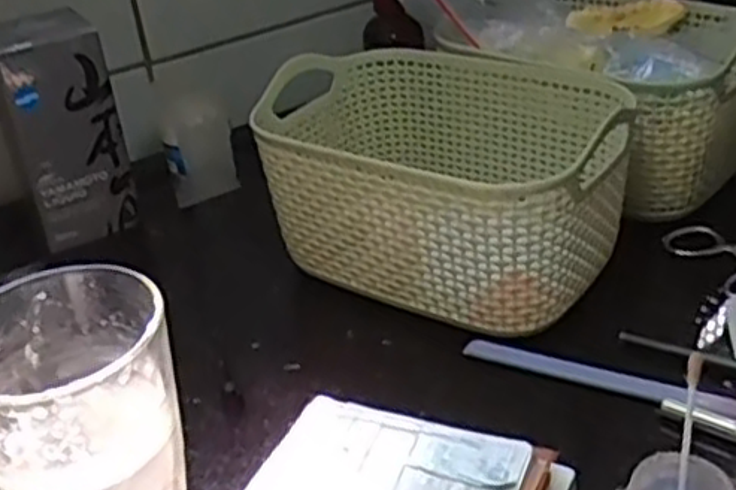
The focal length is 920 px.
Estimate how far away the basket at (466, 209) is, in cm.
44.7
